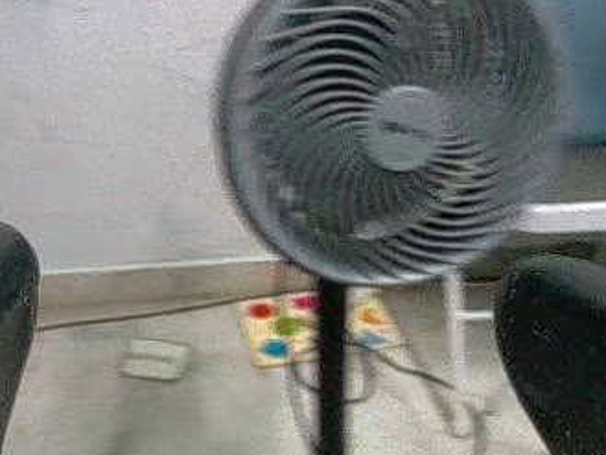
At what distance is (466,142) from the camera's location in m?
0.571

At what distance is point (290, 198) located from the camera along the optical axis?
1.803 feet

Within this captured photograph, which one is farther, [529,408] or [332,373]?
[332,373]

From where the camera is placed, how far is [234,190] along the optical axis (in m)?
0.534

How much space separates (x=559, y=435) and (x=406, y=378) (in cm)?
120.5

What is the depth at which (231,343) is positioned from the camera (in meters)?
1.348

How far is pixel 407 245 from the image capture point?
585 mm

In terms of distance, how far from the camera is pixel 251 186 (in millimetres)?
532

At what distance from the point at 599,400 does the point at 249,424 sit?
113.8 centimetres

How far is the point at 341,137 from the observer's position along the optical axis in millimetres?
543

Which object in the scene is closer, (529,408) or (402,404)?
(529,408)

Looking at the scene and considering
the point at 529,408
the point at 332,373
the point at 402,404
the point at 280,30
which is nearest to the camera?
the point at 529,408

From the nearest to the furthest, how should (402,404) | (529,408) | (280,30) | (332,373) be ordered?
(529,408)
(280,30)
(332,373)
(402,404)

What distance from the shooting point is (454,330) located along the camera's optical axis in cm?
116.0

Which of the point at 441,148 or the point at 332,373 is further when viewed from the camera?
the point at 332,373

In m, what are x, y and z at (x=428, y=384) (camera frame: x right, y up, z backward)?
(0.202, -0.259, -1.258)

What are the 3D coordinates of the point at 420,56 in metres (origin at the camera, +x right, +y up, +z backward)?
(0.081, 0.120, -0.539)

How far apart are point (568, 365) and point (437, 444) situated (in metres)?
1.111

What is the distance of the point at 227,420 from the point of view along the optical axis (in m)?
1.180

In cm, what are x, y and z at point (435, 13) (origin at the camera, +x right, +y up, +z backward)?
(9.0, 14.8, -53.3)

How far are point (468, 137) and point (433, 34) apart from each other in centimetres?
8.2

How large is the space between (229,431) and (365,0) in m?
0.815
